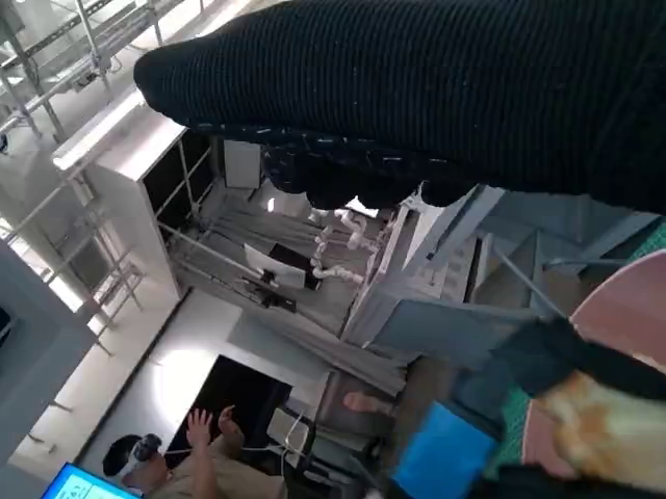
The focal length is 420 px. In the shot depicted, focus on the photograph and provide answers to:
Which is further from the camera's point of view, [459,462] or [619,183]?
[459,462]

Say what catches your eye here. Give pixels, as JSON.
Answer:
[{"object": "seated person", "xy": [199, 457]}]

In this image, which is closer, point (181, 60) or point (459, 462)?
point (181, 60)

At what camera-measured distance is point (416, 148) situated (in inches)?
3.04

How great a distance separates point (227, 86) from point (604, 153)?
6.8 centimetres

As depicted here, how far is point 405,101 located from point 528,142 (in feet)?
0.073

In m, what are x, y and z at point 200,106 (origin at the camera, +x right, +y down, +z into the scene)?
(-0.027, -0.029, 0.086)

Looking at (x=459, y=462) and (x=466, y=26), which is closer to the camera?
(x=466, y=26)

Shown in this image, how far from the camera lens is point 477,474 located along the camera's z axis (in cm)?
20.5

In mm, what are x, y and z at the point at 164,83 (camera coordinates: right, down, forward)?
(-35, -35, 88)

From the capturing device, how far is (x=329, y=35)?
0.249 ft

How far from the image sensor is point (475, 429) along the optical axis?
206mm

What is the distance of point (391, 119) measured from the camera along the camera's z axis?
3.00 inches

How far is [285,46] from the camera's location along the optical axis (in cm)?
7.8

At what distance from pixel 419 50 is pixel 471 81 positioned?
1.1cm

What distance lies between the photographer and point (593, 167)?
0.069 metres

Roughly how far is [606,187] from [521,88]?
0.022m

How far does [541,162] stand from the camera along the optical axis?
0.235 feet
